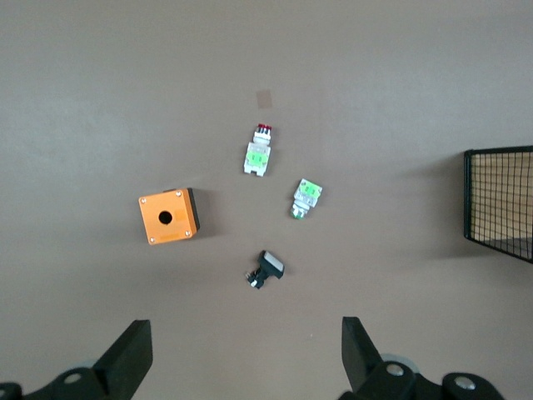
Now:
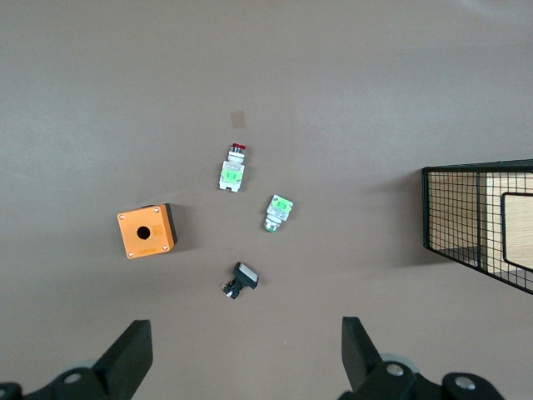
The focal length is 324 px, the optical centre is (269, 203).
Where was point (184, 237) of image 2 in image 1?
[207, 223]
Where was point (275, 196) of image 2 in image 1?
[303, 180]
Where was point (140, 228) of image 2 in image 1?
[162, 213]
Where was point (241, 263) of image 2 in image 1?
[267, 251]
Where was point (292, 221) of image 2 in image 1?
[321, 207]
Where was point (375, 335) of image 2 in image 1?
[408, 331]
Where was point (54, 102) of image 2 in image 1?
[75, 83]
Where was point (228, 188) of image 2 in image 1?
[253, 172]
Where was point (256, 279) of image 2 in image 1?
[281, 268]
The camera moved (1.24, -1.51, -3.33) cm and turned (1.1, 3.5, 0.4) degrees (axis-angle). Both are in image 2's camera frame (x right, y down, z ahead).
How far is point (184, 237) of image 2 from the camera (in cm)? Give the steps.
Match in image 1: (207, 223)
Lens distortion: small
Corrected for the turn = (207, 223) rotated by (-1.1, -3.5, -0.4) degrees = (186, 230)
Disparity in y = 230 − 237 = -7 px, too small to triangulate
Estimated depth ≈ 59.7 cm
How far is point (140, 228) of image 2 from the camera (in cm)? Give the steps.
Match in image 1: (162, 213)
Lens distortion: small
Corrected for the turn = (162, 213) rotated by (-1.1, -3.5, -0.4) degrees = (140, 220)
Disparity in y = 220 − 228 = -8 px, too small to triangulate
Estimated depth ≈ 53.2 cm
